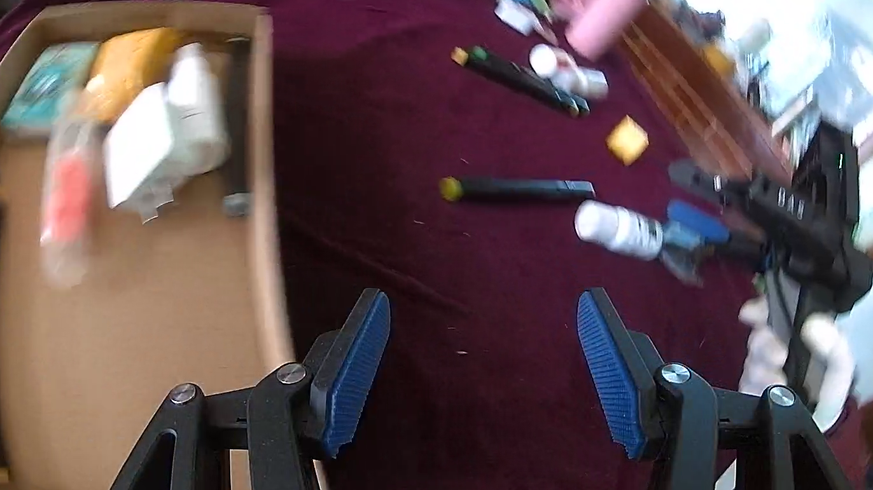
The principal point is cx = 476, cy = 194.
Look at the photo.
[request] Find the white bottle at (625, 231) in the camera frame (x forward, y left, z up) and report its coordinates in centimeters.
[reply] (29.1, -11.3, -2.6)
